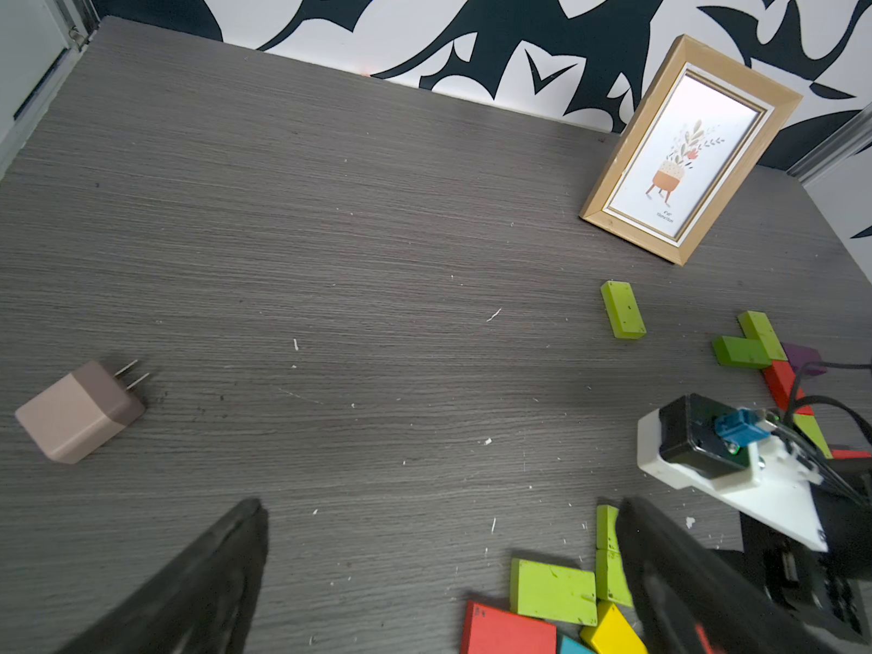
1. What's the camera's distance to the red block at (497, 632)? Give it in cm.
Roughly 23.3 cm.
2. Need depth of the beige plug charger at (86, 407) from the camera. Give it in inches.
Roughly 8.8 in.
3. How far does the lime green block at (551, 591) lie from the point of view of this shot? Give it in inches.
9.9 in from the camera.
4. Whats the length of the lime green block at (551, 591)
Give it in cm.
6.1 cm end to end.
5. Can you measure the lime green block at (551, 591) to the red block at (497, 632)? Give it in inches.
Straight line: 1.8 in.
